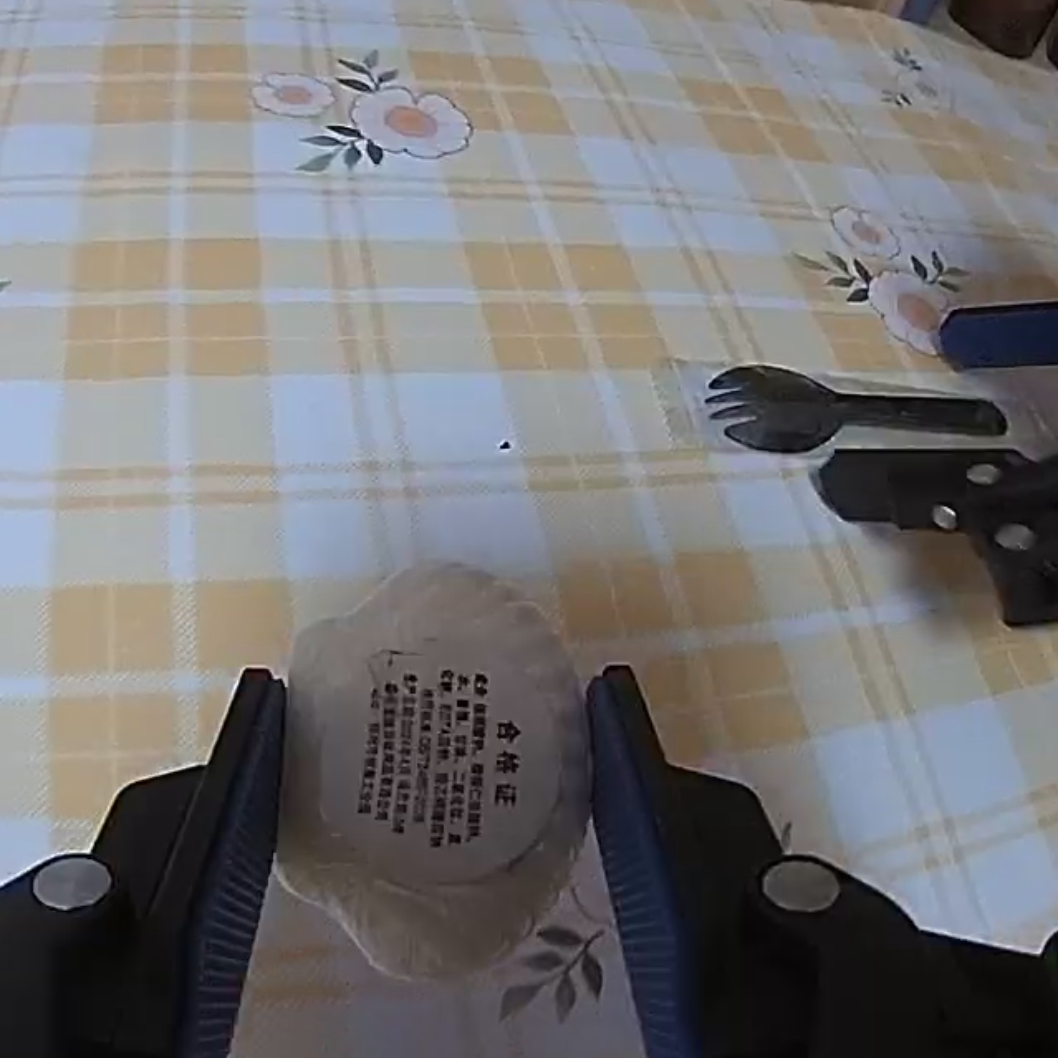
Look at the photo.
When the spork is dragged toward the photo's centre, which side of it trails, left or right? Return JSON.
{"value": "right"}
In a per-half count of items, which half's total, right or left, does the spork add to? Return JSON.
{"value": "right"}
